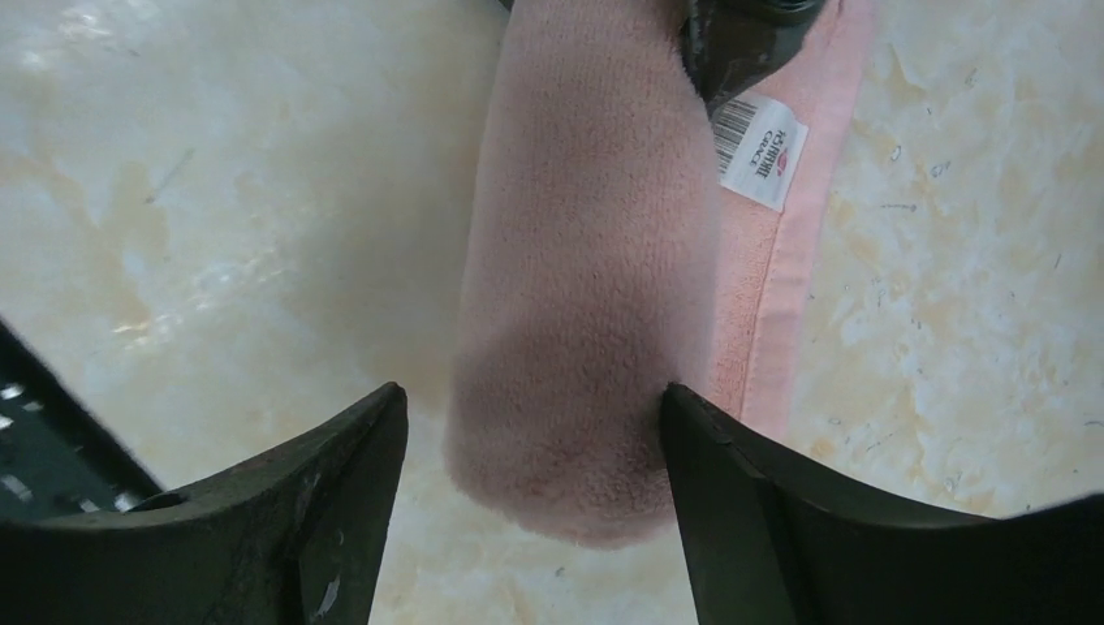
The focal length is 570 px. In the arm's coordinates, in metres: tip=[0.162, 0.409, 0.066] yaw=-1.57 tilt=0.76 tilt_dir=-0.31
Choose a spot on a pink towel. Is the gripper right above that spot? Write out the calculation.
Pink towel: at (638, 274)
Going straight down, the gripper lands at: (537, 393)
Gap right in the picture: about 0.017 m
Gap up in the picture: about 0.033 m
Picture right, in the arm's axes = (cos(yaw), sin(yaw)) = (cos(-1.57), sin(-1.57)) = (0.001, -1.000)
Picture up, in the arm's axes = (-sin(yaw), cos(yaw)) = (1.000, 0.001)
Move = gap right * picture right + gap up * picture up = 0.017 * (0.001, -1.000) + 0.033 * (1.000, 0.001) = (0.033, -0.017) m
New position = tip + move = (0.162, 0.409) + (0.033, -0.017) = (0.195, 0.392) m
Distance to move = sqrt(0.033^2 + (-0.017)^2) = 0.037 m
Lined up (within 0.02 m)? 0.037 >= 0.02, so no
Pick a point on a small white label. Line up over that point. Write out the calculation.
Small white label: at (760, 133)
Going straight down, the gripper lands at: (537, 393)
Gap right in the picture: about 0.083 m
Gap up in the picture: about 0.076 m
Picture right, in the arm's axes = (cos(yaw), sin(yaw)) = (cos(-1.57), sin(-1.57)) = (0.001, -1.000)
Picture up, in the arm's axes = (-sin(yaw), cos(yaw)) = (1.000, 0.001)
Move = gap right * picture right + gap up * picture up = 0.083 * (0.001, -1.000) + 0.076 * (1.000, 0.001) = (0.076, -0.083) m
New position = tip + move = (0.162, 0.409) + (0.076, -0.083) = (0.238, 0.326) m
Distance to move = sqrt(0.076^2 + (-0.083)^2) = 0.113 m
Already lined up (within 0.02 m)? 0.113 >= 0.02, so no
